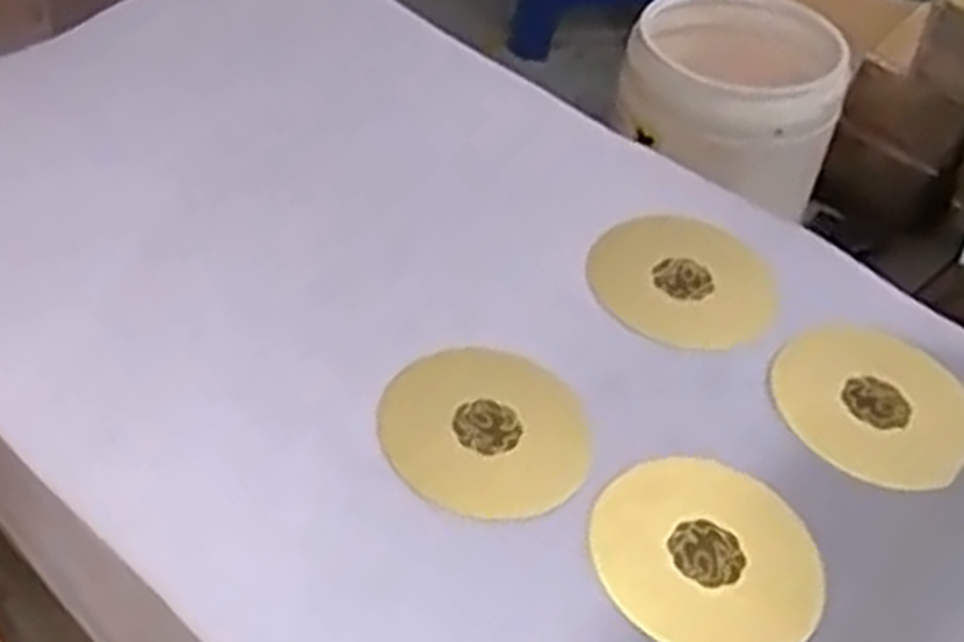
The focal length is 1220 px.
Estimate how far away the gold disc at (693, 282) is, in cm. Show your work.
Endpoints: (586, 258), (777, 305)
True size ≈ 6.4 cm
Size in pixels = √((777 - 586)² + (305 - 258)²) = 197 px
Depth = focal length × true size / size in pixels = 1220 × 6.4 / 197 = 39.6 cm
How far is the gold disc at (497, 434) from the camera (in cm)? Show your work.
Endpoints: (377, 434), (591, 434)
True size ≈ 6.1 cm
Size in pixels = 591 - 377 = 214 px
Depth = focal length × true size / size in pixels = 1220 × 6.1 / 214 = 34.8 cm
